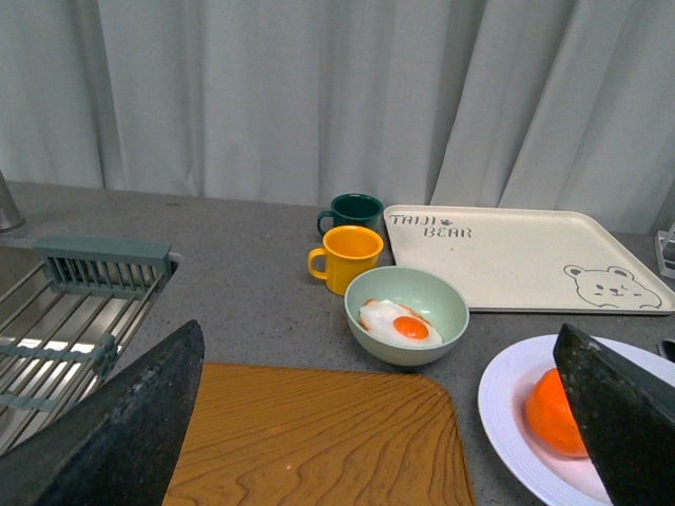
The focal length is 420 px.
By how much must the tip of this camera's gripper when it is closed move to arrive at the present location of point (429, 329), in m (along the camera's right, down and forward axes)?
(0.096, 0.061, 0.379)

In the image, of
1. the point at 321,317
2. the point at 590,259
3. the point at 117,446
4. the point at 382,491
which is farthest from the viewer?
the point at 590,259

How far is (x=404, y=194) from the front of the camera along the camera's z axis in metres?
0.732

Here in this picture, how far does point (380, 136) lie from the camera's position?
68.3 cm

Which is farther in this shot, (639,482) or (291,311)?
(291,311)

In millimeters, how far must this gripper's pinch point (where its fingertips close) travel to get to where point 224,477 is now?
298

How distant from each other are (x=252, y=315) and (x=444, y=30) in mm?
472

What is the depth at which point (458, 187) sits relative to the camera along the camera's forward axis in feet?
2.359

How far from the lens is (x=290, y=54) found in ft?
2.034

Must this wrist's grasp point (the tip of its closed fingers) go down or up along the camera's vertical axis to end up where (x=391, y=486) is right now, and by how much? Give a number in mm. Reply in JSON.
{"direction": "down", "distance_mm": 165}

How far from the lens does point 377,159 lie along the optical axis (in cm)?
70.6

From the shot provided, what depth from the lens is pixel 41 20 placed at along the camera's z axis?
2.039 feet

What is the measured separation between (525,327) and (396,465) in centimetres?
27.1

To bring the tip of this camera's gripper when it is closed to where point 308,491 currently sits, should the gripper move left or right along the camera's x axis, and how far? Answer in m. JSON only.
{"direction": "left", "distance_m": 0.033}

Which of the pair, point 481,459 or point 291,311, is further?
point 291,311

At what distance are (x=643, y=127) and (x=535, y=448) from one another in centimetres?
55.6

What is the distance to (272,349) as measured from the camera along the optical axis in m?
0.468

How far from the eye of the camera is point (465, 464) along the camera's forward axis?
1.176 ft

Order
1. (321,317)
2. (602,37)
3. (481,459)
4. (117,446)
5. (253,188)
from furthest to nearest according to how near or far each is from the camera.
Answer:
(253,188)
(602,37)
(321,317)
(481,459)
(117,446)

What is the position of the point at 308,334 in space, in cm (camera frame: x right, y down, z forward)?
(-3.3, 8.7, 49.0)

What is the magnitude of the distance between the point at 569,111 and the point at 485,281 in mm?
300

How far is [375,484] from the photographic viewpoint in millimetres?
337

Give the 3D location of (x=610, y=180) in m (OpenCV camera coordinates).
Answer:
(0.460, -0.132, 0.702)

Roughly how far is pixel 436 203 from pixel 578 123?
248 millimetres

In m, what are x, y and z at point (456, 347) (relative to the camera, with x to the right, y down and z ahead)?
(0.139, 0.103, 0.490)

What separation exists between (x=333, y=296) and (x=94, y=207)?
47.3 centimetres

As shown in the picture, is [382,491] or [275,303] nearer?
[382,491]
